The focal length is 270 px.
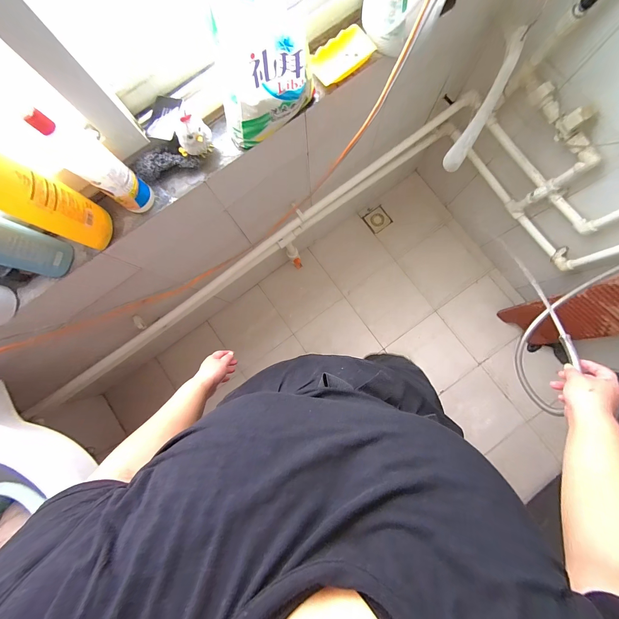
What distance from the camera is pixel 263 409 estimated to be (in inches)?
8.56

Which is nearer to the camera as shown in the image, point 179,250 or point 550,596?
point 550,596

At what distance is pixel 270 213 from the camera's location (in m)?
0.828

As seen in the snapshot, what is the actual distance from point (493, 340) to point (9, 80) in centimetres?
163.9

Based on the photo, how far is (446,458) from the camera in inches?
7.17

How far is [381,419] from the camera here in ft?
0.707

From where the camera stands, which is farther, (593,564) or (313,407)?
(593,564)

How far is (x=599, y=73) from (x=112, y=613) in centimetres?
114.6

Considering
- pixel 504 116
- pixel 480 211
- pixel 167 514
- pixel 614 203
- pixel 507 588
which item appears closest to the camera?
pixel 507 588

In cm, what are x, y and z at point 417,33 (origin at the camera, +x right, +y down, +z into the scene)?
(19.2, -49.1, 47.5)

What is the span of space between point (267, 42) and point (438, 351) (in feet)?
4.009

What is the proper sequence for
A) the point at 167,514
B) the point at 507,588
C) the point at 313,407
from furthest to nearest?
the point at 313,407 > the point at 167,514 > the point at 507,588

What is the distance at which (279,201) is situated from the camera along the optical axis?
0.809 meters

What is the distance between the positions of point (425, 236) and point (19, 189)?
1376mm

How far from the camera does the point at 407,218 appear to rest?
1322 millimetres

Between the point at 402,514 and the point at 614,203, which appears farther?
the point at 614,203

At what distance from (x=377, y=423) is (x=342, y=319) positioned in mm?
1080

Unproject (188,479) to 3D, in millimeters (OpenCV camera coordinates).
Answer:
(-79, 112, 176)

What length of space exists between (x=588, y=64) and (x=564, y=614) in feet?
3.337

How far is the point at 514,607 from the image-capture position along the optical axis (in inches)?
5.08

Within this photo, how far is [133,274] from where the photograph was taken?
2.261 feet

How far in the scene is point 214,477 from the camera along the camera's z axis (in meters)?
0.175

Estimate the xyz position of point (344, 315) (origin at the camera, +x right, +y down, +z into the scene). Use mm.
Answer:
(168, 29, 1281)
